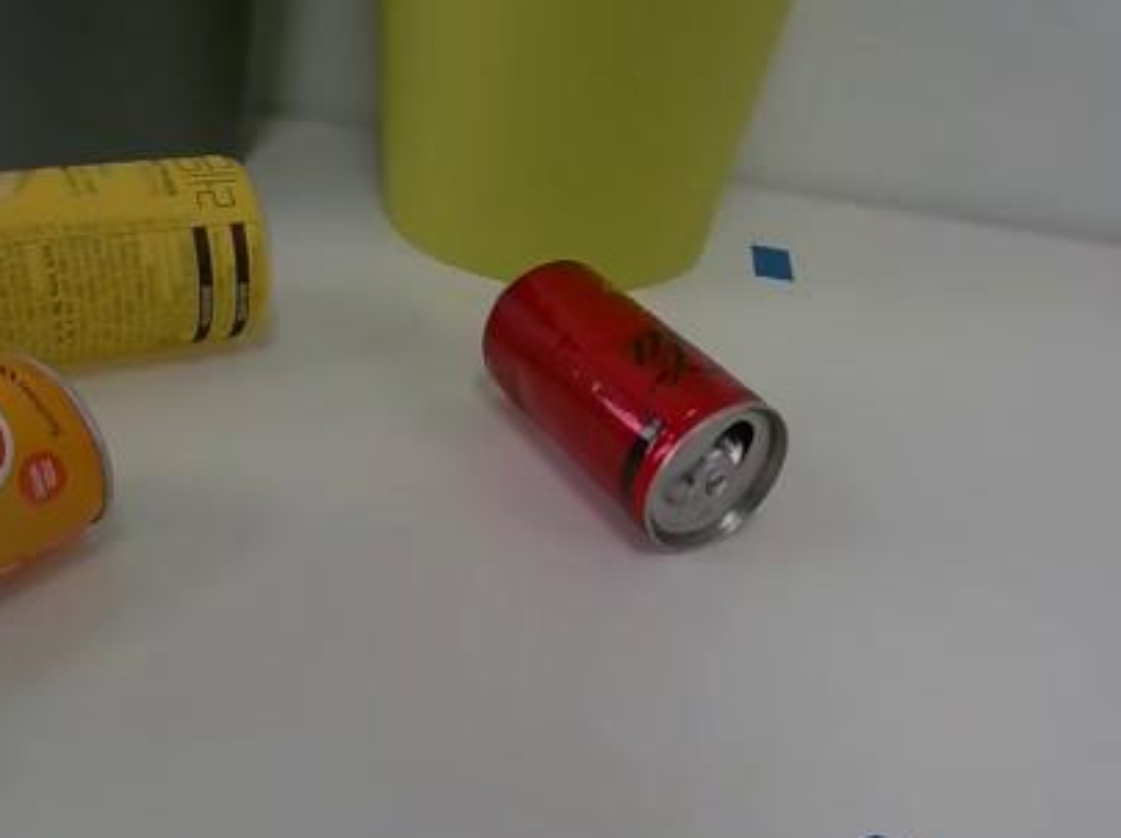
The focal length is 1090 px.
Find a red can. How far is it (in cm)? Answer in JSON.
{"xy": [685, 449], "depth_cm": 31.2}
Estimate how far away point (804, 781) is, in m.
0.28
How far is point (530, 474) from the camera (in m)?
0.37
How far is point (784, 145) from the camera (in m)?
0.59
